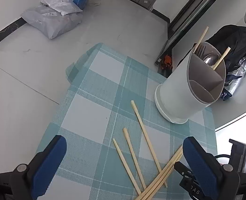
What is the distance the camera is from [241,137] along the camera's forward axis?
0.467 m

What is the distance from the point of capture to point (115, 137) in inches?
9.64

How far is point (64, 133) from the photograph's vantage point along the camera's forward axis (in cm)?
20.7

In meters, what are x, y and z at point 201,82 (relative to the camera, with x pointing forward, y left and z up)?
(0.284, -0.174, 0.039)

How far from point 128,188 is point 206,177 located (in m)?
0.175

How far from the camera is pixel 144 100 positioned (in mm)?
326

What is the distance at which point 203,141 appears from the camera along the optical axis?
347mm

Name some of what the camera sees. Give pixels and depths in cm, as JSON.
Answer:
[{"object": "white divided utensil holder", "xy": [183, 88], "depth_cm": 25.6}]

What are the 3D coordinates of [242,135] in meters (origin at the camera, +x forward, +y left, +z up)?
(0.459, -0.535, -0.159)

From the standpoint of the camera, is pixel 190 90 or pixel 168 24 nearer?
pixel 190 90

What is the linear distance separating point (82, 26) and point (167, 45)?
29.61 inches

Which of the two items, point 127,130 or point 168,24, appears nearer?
point 127,130

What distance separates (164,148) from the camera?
28.0 cm

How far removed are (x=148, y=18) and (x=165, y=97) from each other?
1.930 metres

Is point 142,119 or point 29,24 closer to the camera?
point 142,119

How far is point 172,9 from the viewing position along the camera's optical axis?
6.372ft

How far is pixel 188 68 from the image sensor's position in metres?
0.243

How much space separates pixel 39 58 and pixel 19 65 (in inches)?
5.30
